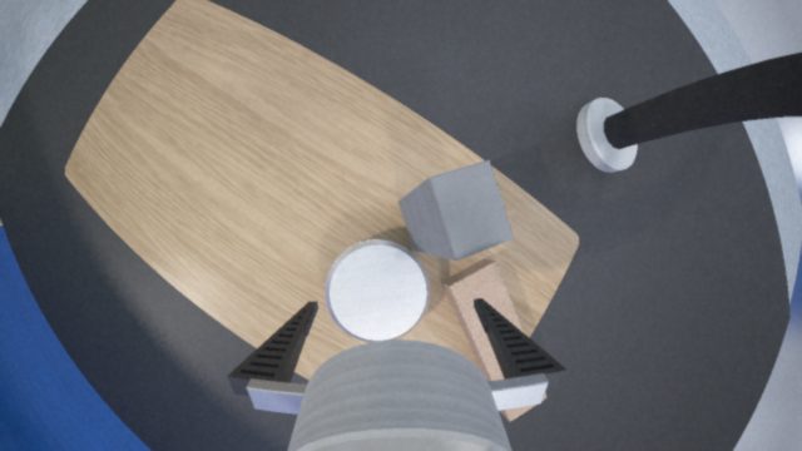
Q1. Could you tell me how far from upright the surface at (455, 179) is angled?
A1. About 90°

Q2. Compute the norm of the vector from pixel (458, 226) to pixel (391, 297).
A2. About 4.2 inches

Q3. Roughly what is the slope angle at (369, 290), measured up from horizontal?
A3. About 0°

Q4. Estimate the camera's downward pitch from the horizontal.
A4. About 81°

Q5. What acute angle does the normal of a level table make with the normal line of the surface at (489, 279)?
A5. About 0°

